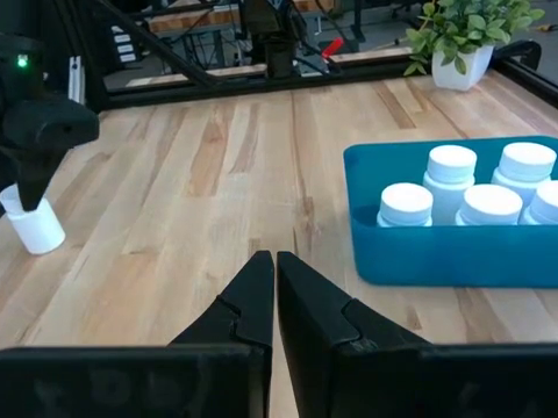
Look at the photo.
Q: How far does the point at (x=512, y=89) sit from the point at (x=100, y=271)?
A) 636 mm B) 333 mm C) 174 mm D) 1215 mm
A: A)
Q: how far between the point at (x=66, y=187) and the point at (x=105, y=231)
A) 94 mm B) 141 mm C) 213 mm
A: B)
Q: In this picture, how far from the camera is the point at (x=66, y=187)?
A) 3152 mm B) 494 mm C) 916 mm D) 1699 mm
A: B)
Q: Depth to the point at (x=140, y=218), please.
A) 422 mm B) 1419 mm C) 632 mm D) 947 mm
A: A)
Q: How much distance lies between the point at (x=140, y=218) and the point at (x=15, y=56), point to point?
A) 198 mm B) 102 mm
A: A)
Q: From the camera, how far is the point at (x=15, y=56)?
A) 99 mm B) 171 mm C) 297 mm D) 514 mm
A: C)
